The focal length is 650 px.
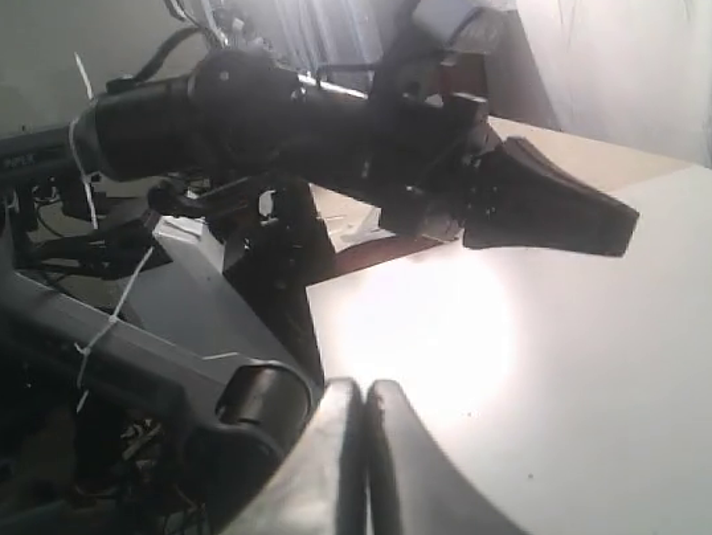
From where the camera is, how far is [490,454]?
2.033ft

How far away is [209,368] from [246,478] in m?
0.09

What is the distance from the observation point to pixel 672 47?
132.6 cm

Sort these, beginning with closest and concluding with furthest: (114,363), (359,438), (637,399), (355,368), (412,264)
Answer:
(359,438) → (114,363) → (637,399) → (355,368) → (412,264)

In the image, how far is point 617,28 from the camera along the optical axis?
149.0cm

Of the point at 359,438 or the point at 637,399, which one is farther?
the point at 637,399

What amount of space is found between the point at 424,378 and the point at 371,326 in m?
0.17

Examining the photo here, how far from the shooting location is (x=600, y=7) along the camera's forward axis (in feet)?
5.02

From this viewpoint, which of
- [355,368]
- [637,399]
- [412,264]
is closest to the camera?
[637,399]

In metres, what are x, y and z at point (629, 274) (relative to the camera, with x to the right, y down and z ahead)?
(0.360, 0.009, 0.869)

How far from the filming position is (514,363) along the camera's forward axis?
2.447 feet

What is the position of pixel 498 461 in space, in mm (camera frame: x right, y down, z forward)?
(131, 179, 609)

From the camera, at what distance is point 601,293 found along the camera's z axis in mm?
843

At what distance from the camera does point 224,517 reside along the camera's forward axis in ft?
1.50

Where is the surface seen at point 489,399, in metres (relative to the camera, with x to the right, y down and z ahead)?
(0.141, 0.140, 0.699)

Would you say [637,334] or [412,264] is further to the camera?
[412,264]

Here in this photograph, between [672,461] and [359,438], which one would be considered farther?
[672,461]

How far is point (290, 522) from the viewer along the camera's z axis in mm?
73

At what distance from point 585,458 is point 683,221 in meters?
0.54

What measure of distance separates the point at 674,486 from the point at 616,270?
0.41 m

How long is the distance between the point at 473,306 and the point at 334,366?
21.0cm

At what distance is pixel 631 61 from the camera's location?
1.47 metres

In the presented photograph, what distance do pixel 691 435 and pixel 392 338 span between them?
1.267 ft
